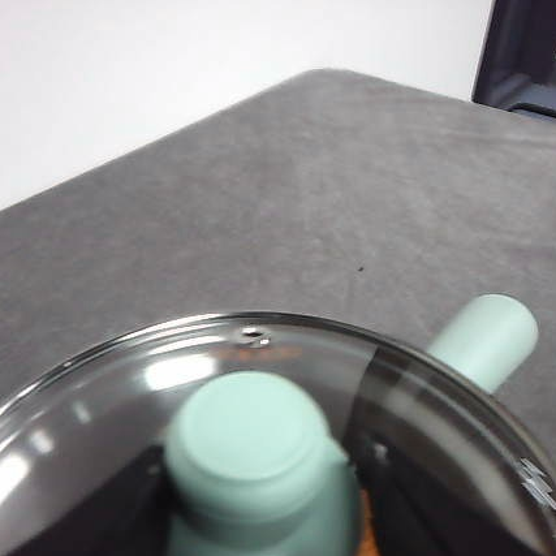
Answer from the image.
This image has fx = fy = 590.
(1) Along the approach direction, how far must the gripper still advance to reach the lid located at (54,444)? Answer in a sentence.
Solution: The axial distance from the jaws to the lid located at (54,444) is 0.038 m.
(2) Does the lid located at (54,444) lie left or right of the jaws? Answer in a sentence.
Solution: To reach the lid located at (54,444), the hand has to go left.
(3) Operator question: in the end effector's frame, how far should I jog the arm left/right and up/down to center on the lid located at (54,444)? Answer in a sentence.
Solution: The in-plane displacement from the gripper axis to the lid located at (54,444) amounts to 0.062 m to the left and 0.023 m down.
